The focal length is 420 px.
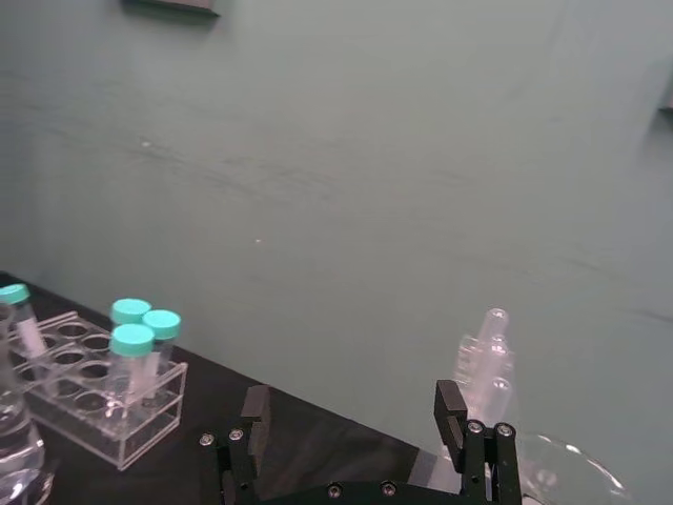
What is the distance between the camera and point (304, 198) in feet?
2.788

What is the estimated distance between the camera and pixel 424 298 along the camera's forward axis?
0.817m

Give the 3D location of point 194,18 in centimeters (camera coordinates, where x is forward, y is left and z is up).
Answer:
(84.4, 29.0, 48.4)

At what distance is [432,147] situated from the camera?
2.434ft

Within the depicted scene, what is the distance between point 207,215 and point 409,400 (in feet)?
1.982

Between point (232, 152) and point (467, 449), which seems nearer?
point (467, 449)

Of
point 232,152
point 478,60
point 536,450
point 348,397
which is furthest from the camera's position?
point 348,397

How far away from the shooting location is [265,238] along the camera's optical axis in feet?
2.955

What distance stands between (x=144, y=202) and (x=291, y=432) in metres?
0.728

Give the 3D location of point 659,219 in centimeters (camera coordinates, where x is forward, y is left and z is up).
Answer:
(65.4, -51.9, 5.5)

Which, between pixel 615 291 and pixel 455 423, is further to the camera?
pixel 615 291

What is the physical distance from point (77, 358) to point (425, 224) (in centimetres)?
58.4

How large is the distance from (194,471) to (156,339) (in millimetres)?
130

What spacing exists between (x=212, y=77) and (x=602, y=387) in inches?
37.90

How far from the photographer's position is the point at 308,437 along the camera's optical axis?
0.464m

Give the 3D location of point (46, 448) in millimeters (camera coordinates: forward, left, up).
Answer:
(370, 260, -176)

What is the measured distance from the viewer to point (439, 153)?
740 mm

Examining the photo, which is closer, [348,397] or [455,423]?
[455,423]

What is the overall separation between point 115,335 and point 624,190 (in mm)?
744

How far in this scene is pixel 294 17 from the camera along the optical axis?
30.47 inches

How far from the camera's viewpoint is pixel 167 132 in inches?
36.14

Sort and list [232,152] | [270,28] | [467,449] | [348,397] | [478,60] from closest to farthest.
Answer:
[467,449]
[478,60]
[270,28]
[232,152]
[348,397]

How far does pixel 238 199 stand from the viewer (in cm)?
90.0
